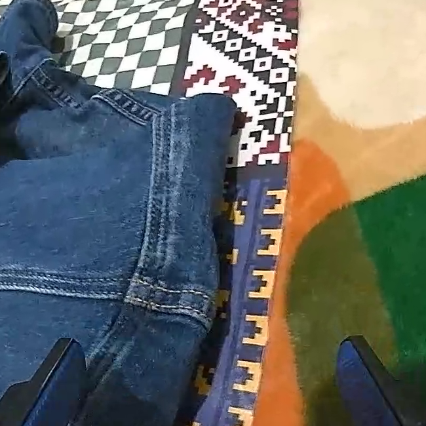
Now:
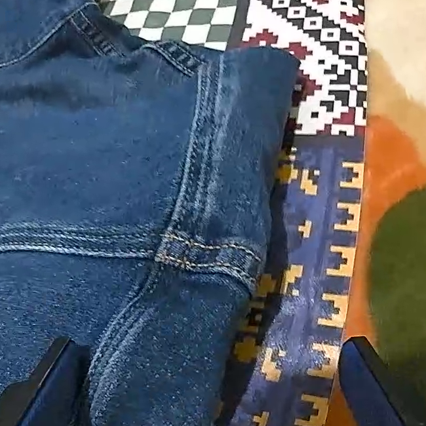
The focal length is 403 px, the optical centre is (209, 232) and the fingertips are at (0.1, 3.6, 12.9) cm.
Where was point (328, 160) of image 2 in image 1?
[254, 190]
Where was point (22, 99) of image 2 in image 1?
out of view
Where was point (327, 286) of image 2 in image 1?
[249, 308]
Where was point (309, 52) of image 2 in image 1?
[242, 84]
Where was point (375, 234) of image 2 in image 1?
[294, 256]
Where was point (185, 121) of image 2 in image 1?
[141, 174]
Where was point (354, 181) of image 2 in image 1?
[277, 208]
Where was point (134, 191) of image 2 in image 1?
[103, 239]
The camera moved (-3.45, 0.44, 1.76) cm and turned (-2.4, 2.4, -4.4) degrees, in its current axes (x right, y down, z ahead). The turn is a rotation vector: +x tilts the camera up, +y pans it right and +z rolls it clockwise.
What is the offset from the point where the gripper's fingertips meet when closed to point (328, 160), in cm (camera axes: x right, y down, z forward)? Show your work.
Same point in image 1: (254, 190)
Lens distortion: small
Without the rotation = (254, 190) rotated by (2.4, -2.4, 4.4) degrees = (241, 176)
Shift in x = 241 − 328 = -87 px
Pixels from centre = 241 − 209 = 32 px
Depth = (focal length × move right − pixels from centre × move ahead) / shift = (403 × (-3.45) − 32 × 1.76) / (-87) = (-1390.35 − 56.32) / (-87) = -1446.67 / (-87) = 16.6 cm
Right of the camera ≈ 5.1 cm
Down from the camera ≈ -3.1 cm
From the fingertips = (right, down, depth) − fingertips = (5.1, -3.1, 16.6) − (0.1, 3.6, 12.9) = (5.0, -6.7, 3.7) cm
Is that point where the fingertips would close? no
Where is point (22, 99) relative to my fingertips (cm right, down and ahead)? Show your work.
Same point in image 1: out of view, so can't triangulate
Depth by eye ≈ 20.7 cm
Right of the camera ≈ -10.8 cm
Down from the camera ≈ -7.7 cm
From the fingertips = (right, down, depth) − fingertips = (-10.8, -7.7, 20.7) − (0.1, 3.6, 12.9) = (-10.9, -11.3, 7.8) cm
Is that point where the fingertips would close? no
